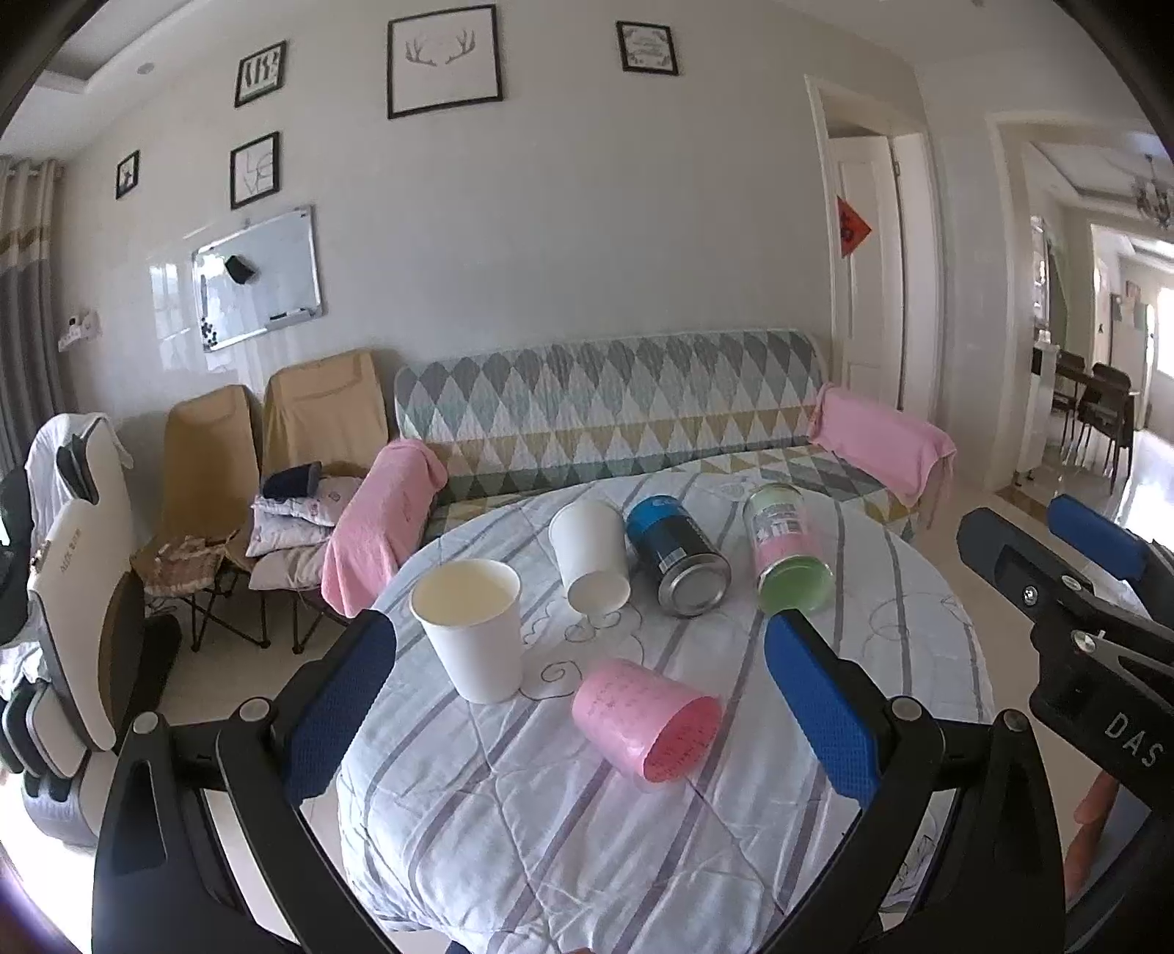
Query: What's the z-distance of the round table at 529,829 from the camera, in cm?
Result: 19.3 cm or so.
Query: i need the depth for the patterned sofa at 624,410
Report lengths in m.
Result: The depth is 1.452 m.
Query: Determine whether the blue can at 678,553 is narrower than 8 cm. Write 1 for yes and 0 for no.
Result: 1
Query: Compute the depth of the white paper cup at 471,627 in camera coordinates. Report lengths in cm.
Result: About 24.7 cm.
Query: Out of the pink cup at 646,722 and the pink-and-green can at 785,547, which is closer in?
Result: The pink cup is closer.
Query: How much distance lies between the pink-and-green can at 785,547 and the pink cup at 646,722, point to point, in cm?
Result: It comes to 18.5 cm.
